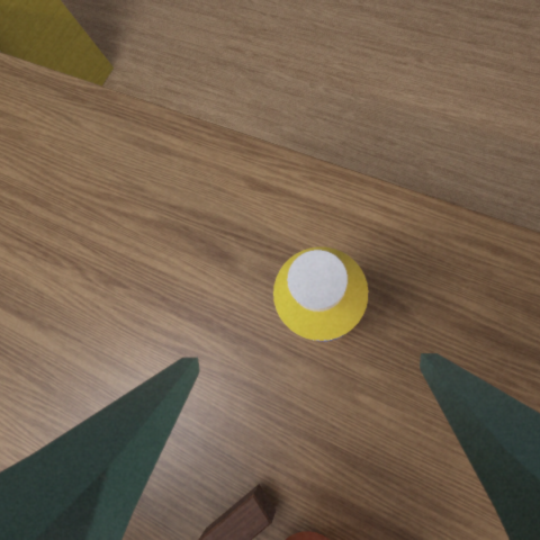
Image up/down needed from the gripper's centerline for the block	Down
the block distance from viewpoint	23 centimeters
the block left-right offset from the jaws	5 centimeters to the left
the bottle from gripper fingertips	6 centimeters
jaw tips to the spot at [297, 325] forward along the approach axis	8 centimeters
